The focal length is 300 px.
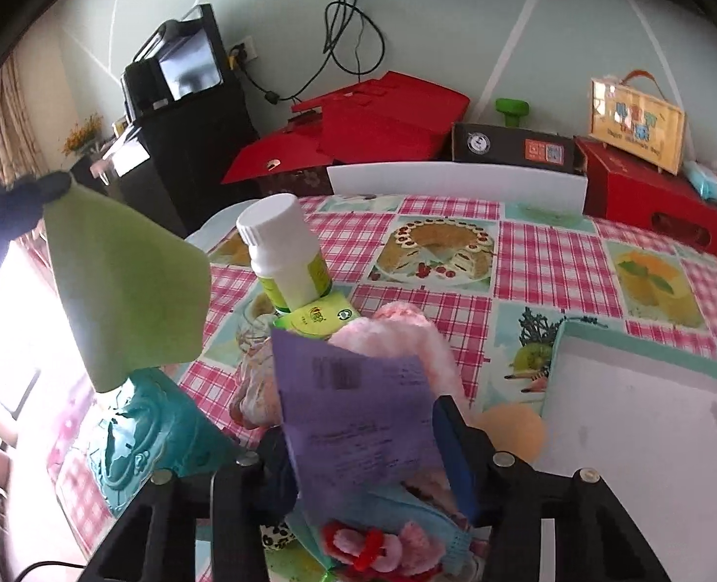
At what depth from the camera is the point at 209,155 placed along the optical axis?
611 millimetres

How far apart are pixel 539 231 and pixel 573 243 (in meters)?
0.04

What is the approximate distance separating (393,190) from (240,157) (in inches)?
16.38

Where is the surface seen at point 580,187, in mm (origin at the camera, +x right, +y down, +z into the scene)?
(295, -150, 309)

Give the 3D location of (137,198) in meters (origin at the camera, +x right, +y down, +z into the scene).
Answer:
(-0.669, -0.299, 0.703)

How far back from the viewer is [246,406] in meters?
0.13

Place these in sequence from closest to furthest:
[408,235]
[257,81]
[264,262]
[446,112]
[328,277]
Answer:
[264,262] → [328,277] → [408,235] → [446,112] → [257,81]

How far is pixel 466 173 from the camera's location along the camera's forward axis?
380 mm

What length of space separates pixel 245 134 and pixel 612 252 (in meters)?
0.81

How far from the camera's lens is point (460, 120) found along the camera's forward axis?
0.45 m

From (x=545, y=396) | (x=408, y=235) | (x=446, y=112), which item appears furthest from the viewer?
(x=446, y=112)

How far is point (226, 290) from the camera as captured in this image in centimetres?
32.5

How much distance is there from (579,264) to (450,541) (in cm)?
26.1

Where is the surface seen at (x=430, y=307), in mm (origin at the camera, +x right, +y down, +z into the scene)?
(58, 13, 238)

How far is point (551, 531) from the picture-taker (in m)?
0.09

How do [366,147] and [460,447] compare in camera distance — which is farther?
[366,147]

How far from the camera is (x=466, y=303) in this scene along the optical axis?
0.759 ft

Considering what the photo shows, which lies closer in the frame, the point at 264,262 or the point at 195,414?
the point at 195,414

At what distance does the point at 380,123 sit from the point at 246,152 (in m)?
0.39

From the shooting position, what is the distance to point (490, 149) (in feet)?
1.15

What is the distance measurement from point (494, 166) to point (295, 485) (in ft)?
1.36

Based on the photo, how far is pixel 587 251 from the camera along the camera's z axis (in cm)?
24.3

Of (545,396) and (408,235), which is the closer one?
(545,396)
